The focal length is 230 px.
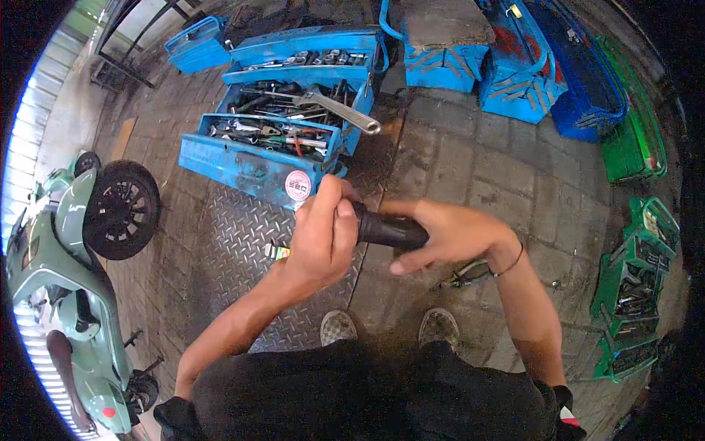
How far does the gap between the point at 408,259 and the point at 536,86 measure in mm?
545

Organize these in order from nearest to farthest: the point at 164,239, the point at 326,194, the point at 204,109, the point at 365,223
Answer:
the point at 326,194, the point at 365,223, the point at 164,239, the point at 204,109

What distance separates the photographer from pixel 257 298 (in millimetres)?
244

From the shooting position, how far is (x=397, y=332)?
516 millimetres

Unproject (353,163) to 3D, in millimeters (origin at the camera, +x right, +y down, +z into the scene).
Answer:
(5, -150, 608)

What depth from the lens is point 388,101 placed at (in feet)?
1.99

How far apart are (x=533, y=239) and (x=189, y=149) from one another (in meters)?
1.03

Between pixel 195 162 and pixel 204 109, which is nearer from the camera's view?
pixel 195 162

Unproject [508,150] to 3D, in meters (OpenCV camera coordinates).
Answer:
(0.458, -0.199, 0.525)

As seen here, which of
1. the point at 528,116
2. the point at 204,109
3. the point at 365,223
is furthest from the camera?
the point at 204,109

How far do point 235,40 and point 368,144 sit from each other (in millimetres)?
707

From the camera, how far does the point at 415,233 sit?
0.783 feet

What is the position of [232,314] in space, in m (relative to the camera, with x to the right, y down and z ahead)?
(-0.152, 0.123, 0.243)

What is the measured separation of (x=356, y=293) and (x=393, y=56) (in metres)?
0.76

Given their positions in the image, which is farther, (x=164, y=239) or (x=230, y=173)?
(x=164, y=239)

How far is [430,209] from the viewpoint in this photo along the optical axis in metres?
0.24

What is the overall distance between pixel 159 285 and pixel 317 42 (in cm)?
120.2

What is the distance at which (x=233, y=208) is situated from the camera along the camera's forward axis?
26.96 inches

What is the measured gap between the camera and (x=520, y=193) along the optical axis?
0.50 meters

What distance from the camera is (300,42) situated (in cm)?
53.6

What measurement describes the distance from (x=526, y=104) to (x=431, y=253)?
55.3 centimetres

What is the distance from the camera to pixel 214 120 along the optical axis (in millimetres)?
610

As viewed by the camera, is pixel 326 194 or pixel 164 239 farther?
pixel 164 239
